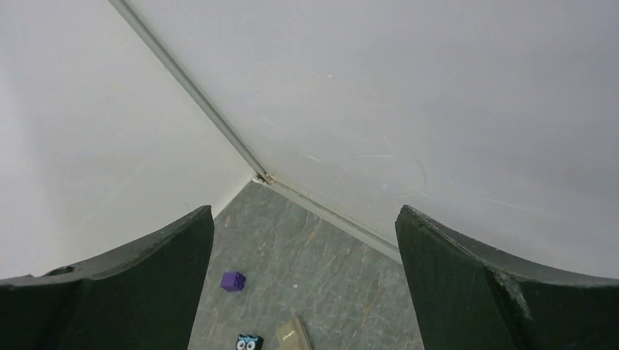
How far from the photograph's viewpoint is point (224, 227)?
2.770 feet

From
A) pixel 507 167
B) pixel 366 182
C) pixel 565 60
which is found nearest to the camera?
pixel 565 60

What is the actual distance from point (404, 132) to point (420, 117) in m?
0.036

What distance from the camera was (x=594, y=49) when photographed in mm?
165

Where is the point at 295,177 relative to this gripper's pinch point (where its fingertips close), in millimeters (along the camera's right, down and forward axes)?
(-30, -13, 639)

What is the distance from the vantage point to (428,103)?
280 millimetres

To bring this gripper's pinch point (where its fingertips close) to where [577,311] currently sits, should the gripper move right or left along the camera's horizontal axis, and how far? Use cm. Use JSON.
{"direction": "right", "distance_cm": 4.5}

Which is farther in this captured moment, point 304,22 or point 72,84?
point 72,84

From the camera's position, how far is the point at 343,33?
0.284m

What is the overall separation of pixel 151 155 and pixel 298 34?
1.925ft

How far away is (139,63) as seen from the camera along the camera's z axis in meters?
0.699

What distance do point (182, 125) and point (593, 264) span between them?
79.9cm

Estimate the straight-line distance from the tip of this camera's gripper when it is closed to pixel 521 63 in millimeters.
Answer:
168

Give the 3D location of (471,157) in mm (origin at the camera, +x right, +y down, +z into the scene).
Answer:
(152, -18, 293)

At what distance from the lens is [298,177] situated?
2.515 ft

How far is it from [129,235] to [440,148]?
2.542 ft

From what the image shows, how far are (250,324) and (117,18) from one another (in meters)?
0.684

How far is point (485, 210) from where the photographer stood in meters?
0.338

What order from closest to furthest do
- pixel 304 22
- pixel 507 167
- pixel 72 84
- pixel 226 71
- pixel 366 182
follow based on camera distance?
pixel 507 167
pixel 304 22
pixel 366 182
pixel 226 71
pixel 72 84

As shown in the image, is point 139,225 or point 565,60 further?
point 139,225

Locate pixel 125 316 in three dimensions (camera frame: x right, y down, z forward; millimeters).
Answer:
(-45, 35, 77)

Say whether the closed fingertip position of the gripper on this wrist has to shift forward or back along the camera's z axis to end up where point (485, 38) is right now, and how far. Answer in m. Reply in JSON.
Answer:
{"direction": "forward", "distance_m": 0.050}

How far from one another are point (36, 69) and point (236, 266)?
22.11 inches

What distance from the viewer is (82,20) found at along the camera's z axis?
0.620 meters

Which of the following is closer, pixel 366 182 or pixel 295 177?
pixel 366 182

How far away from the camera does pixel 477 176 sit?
307mm

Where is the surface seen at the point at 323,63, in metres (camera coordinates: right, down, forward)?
(0.017, -0.121, 0.340)
